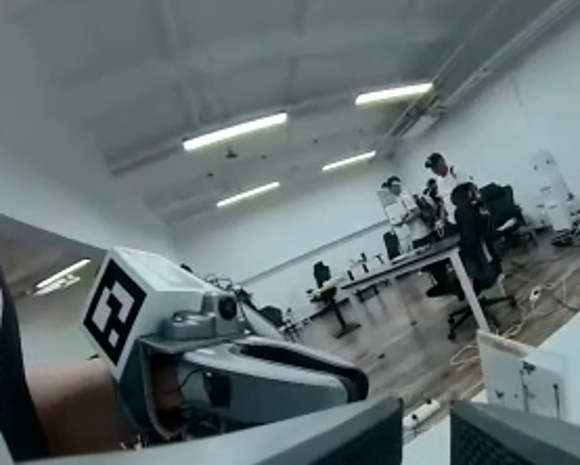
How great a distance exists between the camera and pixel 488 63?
3765mm

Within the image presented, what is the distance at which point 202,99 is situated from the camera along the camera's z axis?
4.530 m

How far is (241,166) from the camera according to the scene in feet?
21.615

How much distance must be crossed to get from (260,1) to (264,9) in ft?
0.448

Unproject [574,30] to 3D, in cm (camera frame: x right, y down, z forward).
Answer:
(334.2, -285.2, 258.6)

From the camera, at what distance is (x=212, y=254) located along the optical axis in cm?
657.5

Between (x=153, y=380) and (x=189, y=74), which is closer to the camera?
(x=153, y=380)

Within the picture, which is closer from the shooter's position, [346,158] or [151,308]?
[151,308]

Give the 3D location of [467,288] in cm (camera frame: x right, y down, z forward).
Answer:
(132.8, 43.3, 212.8)

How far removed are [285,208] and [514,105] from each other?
15.065 ft

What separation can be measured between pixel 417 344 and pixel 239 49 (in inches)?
155.39

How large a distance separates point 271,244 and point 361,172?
7.352 feet

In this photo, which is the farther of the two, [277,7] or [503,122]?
[503,122]

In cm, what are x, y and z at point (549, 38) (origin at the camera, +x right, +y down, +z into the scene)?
(326.9, -289.7, 300.4)

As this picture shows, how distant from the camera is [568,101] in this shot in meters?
3.021

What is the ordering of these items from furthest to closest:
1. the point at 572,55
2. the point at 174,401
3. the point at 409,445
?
the point at 572,55
the point at 409,445
the point at 174,401

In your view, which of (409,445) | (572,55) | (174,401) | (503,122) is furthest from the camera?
(503,122)

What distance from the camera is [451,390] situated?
66.60 inches

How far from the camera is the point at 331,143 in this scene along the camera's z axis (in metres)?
6.488

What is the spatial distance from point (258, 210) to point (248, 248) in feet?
2.498

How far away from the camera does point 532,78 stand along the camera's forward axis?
3498 millimetres

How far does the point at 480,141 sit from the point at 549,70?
197.6 cm

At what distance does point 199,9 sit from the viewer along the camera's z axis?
10.314ft
